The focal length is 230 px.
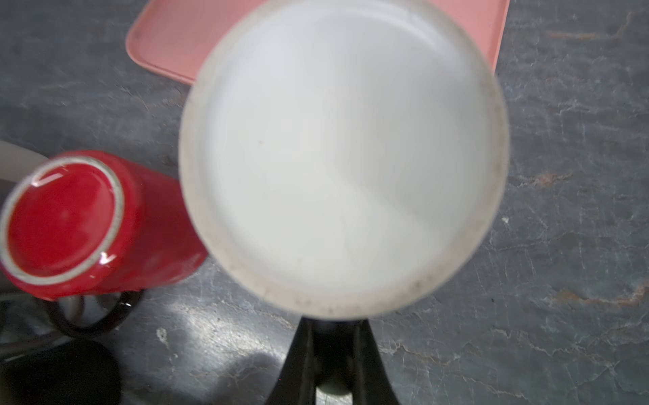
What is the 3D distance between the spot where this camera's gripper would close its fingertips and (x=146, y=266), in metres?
0.129

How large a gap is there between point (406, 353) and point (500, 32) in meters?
0.313

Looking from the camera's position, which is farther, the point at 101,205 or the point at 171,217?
the point at 171,217

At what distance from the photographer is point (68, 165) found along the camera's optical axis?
0.448 feet

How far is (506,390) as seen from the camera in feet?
0.597

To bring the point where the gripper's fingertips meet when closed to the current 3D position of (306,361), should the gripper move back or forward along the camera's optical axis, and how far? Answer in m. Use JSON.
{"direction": "back", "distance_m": 0.031}

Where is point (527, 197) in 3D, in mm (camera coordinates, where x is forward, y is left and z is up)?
(218, -184, -2)

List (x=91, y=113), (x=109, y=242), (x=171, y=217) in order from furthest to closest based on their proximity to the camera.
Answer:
(x=91, y=113)
(x=171, y=217)
(x=109, y=242)

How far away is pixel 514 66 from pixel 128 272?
38.5cm

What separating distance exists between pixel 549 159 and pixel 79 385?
43.2cm

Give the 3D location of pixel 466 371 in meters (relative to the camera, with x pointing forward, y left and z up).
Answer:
(0.185, -0.108, -0.134)

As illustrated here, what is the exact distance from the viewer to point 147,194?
14.0 cm

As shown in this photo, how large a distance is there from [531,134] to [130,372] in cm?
41.8

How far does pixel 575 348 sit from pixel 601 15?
34.9cm

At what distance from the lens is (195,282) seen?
202mm

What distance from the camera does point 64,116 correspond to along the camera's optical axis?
241mm

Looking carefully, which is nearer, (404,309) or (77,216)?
(77,216)

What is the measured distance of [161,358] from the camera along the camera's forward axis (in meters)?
0.189

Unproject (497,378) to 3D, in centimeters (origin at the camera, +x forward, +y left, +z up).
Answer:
(18.4, -13.2, -13.9)

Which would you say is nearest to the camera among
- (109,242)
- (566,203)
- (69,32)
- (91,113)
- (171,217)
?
(109,242)

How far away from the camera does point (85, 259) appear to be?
4.90 inches

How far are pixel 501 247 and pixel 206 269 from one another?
266 mm

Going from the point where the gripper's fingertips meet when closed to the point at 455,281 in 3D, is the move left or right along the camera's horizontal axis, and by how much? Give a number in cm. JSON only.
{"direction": "right", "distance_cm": 10.8}

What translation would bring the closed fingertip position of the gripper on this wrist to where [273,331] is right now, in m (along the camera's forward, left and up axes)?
(0.098, 0.049, -0.058)

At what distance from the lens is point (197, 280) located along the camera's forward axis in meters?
0.202

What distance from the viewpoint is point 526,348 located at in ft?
0.619

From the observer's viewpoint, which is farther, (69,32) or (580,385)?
(69,32)
